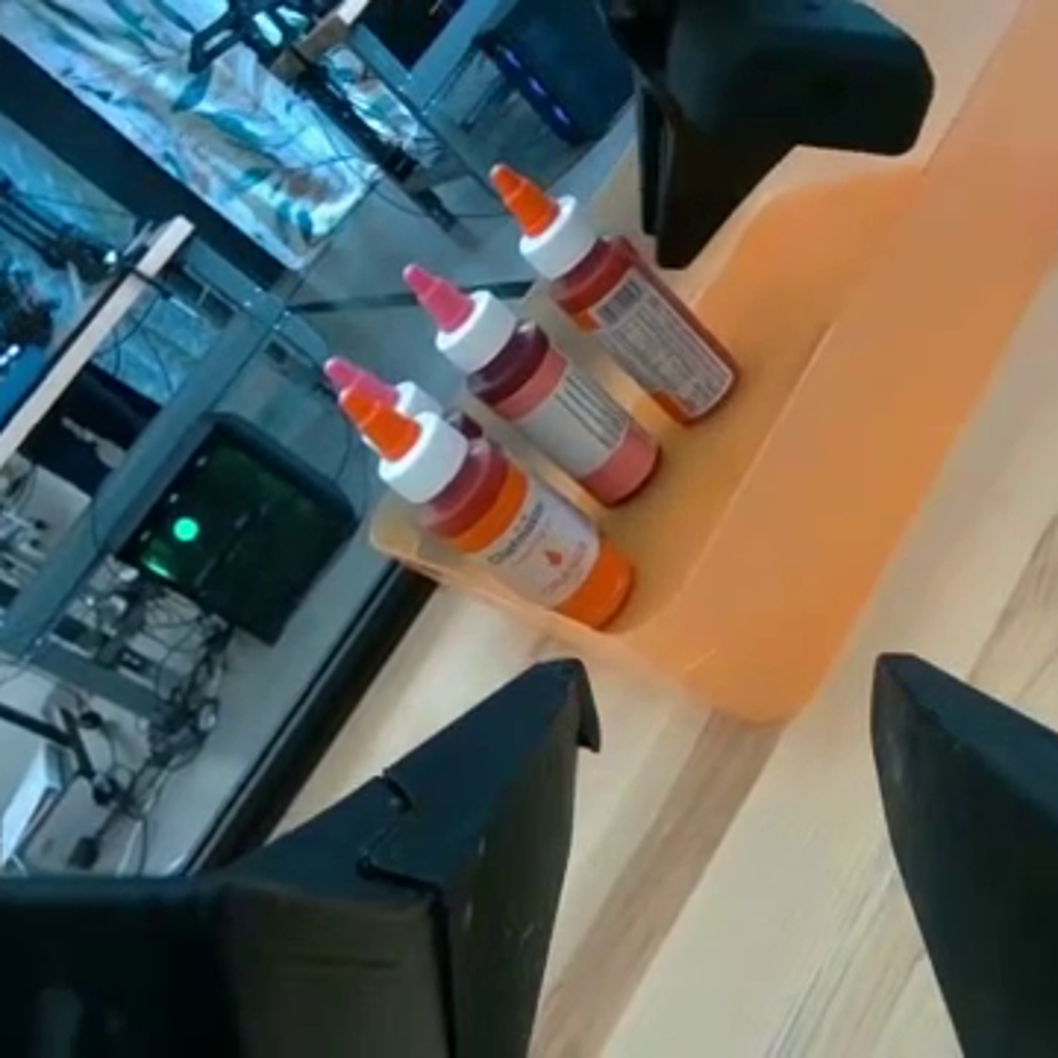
physical length of the orange-tipped bottle seen at (492, 504) (inches) = 5
camera range to the orange-tipped bottle seen at (492, 504) (inches) = 12
